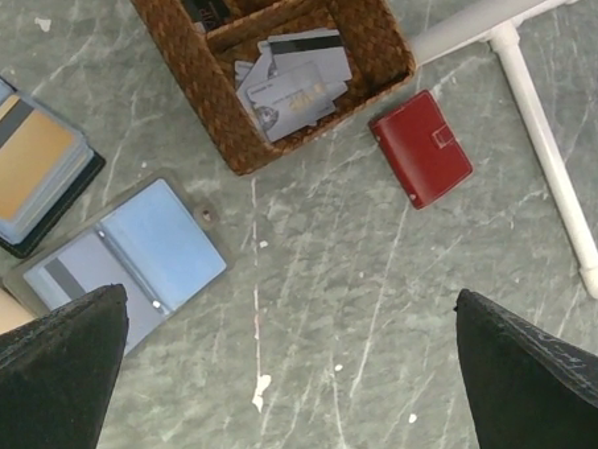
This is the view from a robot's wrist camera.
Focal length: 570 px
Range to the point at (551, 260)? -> I'd say 71.4 centimeters.
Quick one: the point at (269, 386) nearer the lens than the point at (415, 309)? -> yes
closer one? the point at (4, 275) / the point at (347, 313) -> Going with the point at (4, 275).
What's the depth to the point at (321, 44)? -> Around 58.2 centimeters.
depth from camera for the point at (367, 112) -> 60.6 centimeters from the camera.
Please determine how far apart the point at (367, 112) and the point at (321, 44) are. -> About 8.5 centimeters apart.
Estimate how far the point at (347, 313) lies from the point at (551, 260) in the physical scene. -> Somewhere around 31.1 centimeters.
